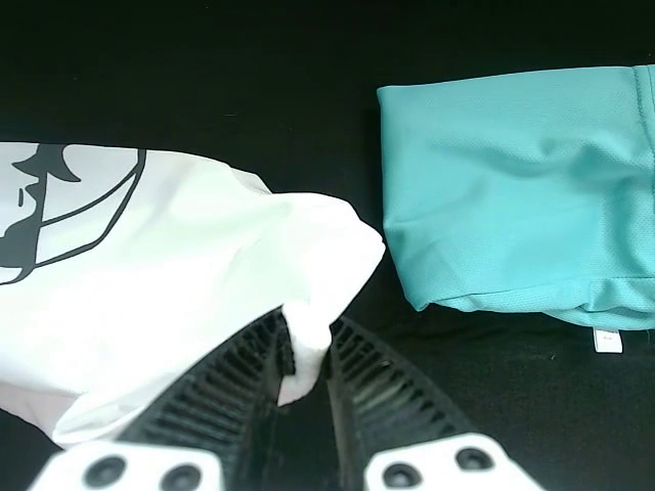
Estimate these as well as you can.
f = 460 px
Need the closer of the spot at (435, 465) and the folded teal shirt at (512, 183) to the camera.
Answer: the spot at (435, 465)
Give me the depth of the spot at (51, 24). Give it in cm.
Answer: 29.2 centimetres
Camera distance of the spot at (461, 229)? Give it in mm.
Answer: 249 millimetres
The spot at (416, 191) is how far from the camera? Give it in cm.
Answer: 25.9 centimetres
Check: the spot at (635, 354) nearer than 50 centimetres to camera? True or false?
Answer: true
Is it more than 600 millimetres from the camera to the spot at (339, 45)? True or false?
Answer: false
